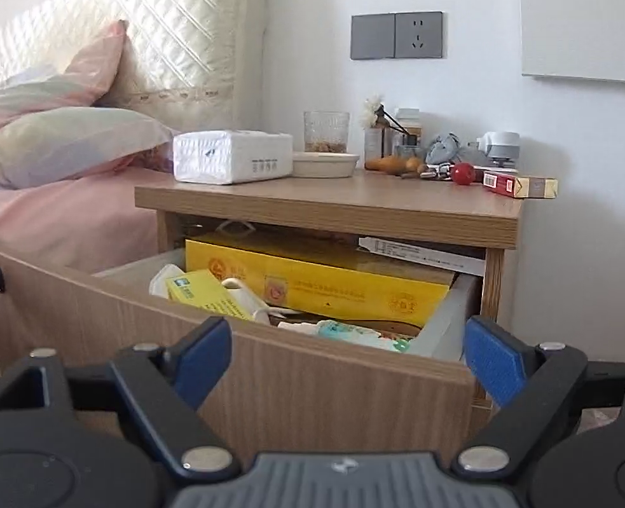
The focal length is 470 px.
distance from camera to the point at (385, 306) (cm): 41.5
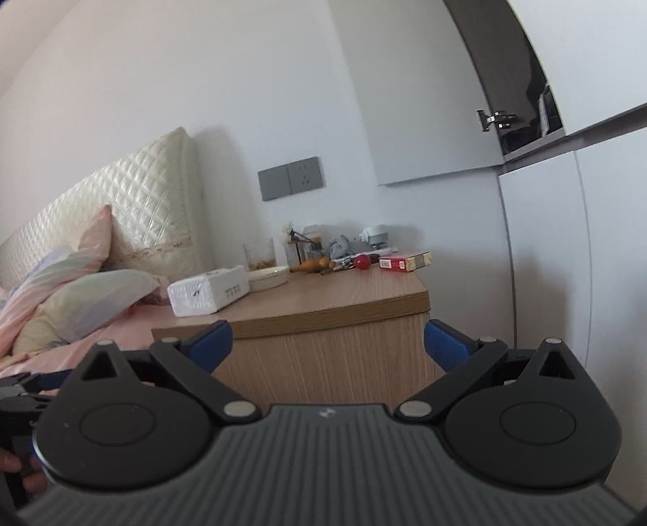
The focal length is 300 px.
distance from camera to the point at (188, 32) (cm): 79.2
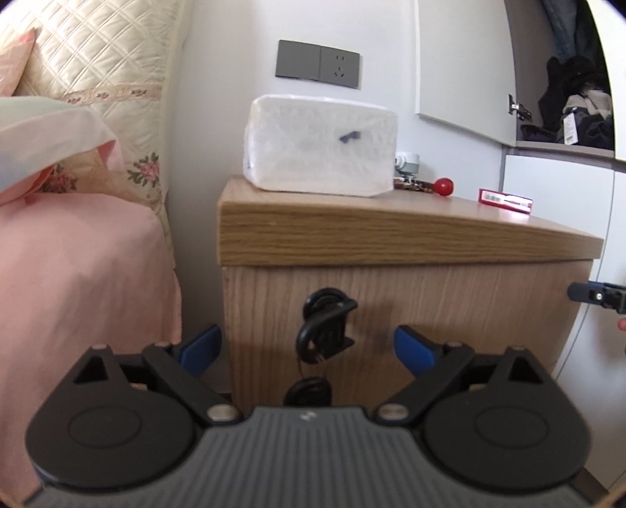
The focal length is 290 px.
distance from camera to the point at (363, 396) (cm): 16.2
